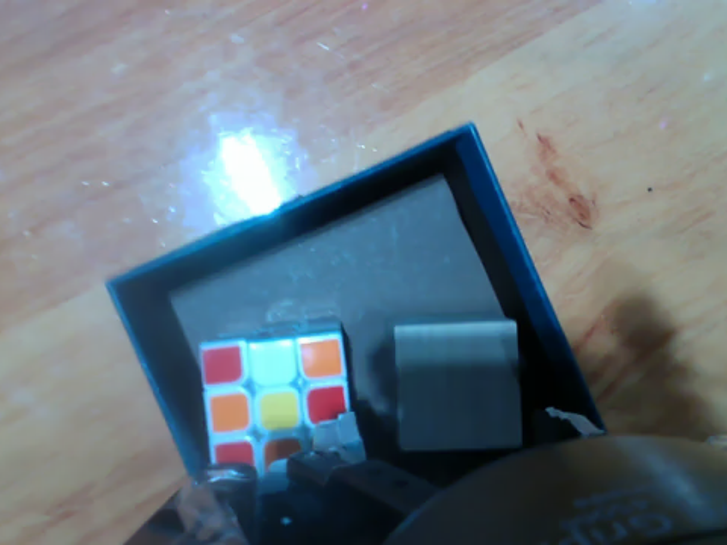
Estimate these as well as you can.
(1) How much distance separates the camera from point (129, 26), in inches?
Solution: 12.3 inches.
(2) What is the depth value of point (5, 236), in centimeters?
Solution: 30.5 centimeters.
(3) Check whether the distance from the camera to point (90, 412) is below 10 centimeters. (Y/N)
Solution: N.
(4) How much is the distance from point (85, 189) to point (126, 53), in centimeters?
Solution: 6.6 centimeters.
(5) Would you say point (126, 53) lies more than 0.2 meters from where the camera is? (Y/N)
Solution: Y.
